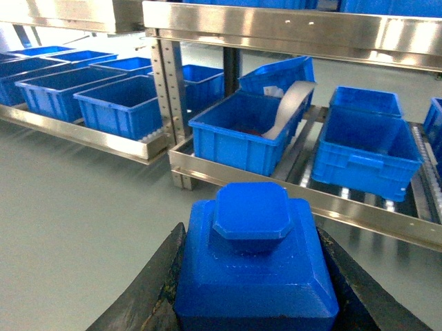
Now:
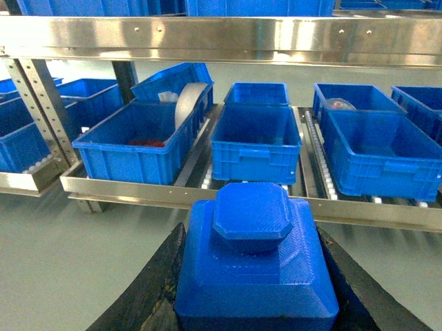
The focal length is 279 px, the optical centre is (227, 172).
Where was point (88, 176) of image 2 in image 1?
[193, 154]
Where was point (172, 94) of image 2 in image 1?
[277, 89]
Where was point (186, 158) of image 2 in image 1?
[285, 154]
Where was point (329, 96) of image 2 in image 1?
out of view
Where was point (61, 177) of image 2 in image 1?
[170, 151]
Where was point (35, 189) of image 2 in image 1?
[145, 157]
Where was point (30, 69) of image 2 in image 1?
[167, 50]
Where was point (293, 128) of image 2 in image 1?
[410, 142]
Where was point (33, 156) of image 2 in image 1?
[148, 128]
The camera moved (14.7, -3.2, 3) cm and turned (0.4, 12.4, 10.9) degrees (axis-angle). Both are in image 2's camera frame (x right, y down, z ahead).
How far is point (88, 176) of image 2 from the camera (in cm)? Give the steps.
Same point in image 1: (193, 154)
Lens distortion: small
With the camera's turn undone = (193, 154) rotated by (-0.4, -12.4, -10.9) degrees = (127, 168)
Disparity in x = 127 - 88 = 39 px
Pixels from centre = 127 - 227 = -100 px
Depth = (focal length * move right - pixels from centre * move ahead) / disparity = (279 * 14.7 - (-100) * 3) / 39 = (4101.3 - (-300)) / 39 = 4401.3 / 39 = 112.9 cm
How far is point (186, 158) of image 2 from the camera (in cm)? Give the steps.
Same point in image 1: (285, 154)
Lens distortion: small
With the camera's turn undone = (285, 154) rotated by (-0.4, -12.4, -10.9) degrees = (220, 152)
Disparity in x = 220 - 186 = 34 px
Pixels from centre = 220 - 227 = -7 px
Depth = (focal length * move right - pixels from centre * move ahead) / disparity = (279 * 14.7 - (-7) * 3) / 34 = (4101.3 - (-21)) / 34 = 4122.3 / 34 = 121.2 cm
